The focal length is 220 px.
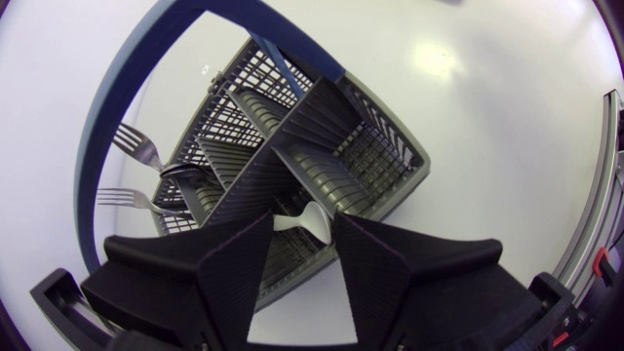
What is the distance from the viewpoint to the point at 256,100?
17.0 cm

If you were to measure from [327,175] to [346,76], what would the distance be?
0.07 m

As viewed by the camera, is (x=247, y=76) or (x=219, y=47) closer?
(x=247, y=76)

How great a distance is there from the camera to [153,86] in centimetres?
46.4

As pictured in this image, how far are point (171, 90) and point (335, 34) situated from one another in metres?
0.37

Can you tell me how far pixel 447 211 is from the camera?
0.18m

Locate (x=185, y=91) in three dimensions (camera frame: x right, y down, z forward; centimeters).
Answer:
(-23.2, -13.4, 37.9)

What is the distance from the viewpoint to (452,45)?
0.589 feet

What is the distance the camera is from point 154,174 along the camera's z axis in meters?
0.42

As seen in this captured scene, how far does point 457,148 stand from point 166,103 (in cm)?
52.5

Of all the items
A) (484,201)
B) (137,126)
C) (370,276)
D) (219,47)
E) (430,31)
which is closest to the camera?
(370,276)

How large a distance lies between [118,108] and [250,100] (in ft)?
0.41

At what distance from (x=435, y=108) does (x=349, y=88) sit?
0.13 metres

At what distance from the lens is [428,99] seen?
193 mm

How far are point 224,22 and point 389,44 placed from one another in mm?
312

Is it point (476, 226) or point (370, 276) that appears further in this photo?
point (476, 226)

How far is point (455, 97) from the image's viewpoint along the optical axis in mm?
180

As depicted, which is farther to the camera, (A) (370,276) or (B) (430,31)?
(B) (430,31)

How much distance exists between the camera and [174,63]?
421 millimetres

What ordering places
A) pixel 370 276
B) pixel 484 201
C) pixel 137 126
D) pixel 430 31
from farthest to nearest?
1. pixel 137 126
2. pixel 430 31
3. pixel 484 201
4. pixel 370 276

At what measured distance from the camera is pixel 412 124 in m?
0.20

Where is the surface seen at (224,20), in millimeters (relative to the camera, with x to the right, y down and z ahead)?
(-152, -269, 350)

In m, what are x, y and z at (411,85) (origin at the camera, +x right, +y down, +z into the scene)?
(0.114, -0.077, 0.202)
